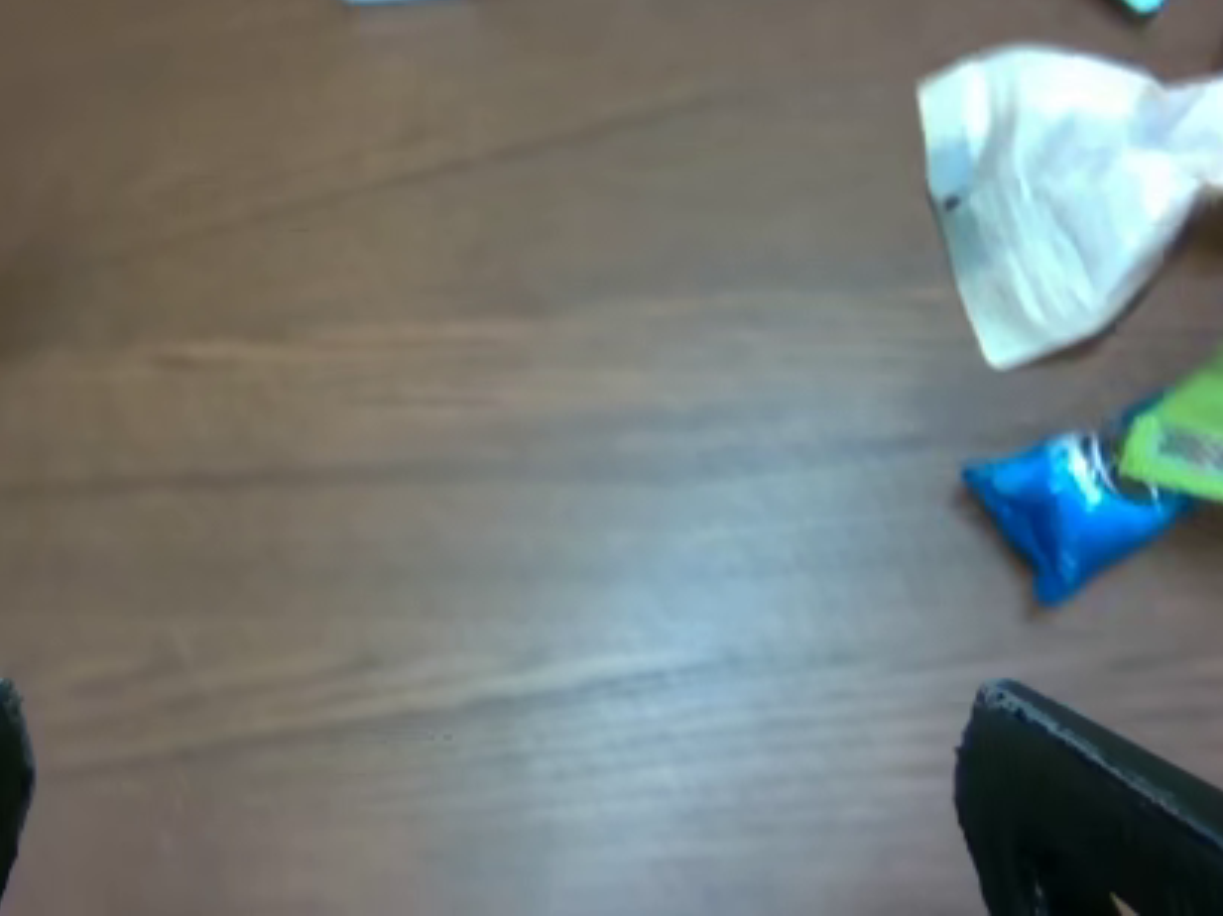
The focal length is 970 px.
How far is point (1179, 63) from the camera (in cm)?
44.1
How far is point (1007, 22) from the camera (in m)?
0.47
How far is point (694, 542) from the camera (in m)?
0.42
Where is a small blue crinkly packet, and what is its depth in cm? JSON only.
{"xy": [1069, 507], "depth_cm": 35.8}
